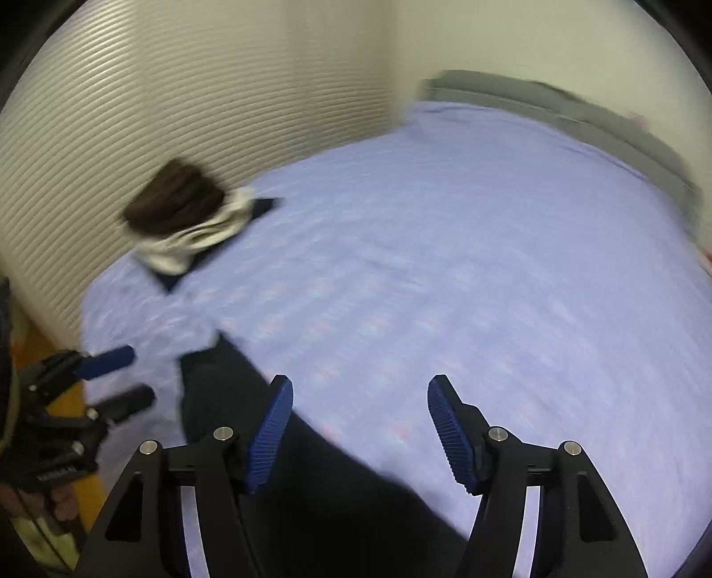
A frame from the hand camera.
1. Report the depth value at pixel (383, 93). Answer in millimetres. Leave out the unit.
1671
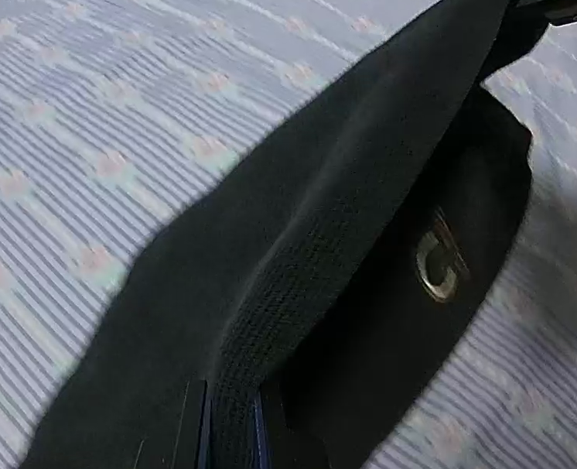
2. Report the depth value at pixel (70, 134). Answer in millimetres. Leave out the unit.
293
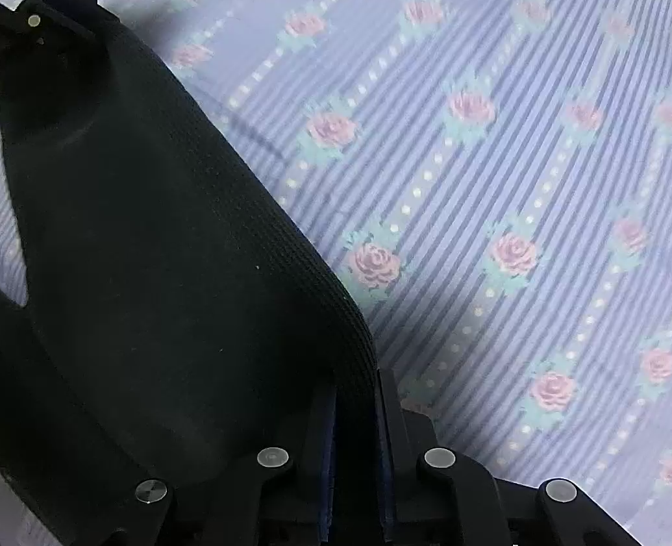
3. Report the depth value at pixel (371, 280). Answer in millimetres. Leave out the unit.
163
